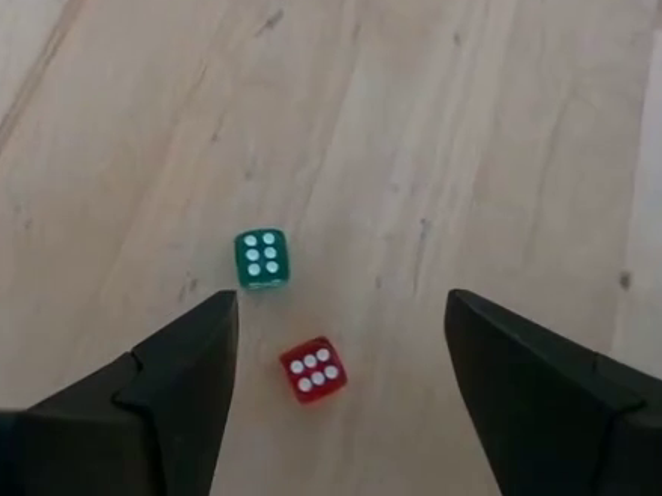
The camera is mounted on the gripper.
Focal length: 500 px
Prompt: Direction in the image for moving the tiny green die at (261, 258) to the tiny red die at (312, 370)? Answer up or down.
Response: down

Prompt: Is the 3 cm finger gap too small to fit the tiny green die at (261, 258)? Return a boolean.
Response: false

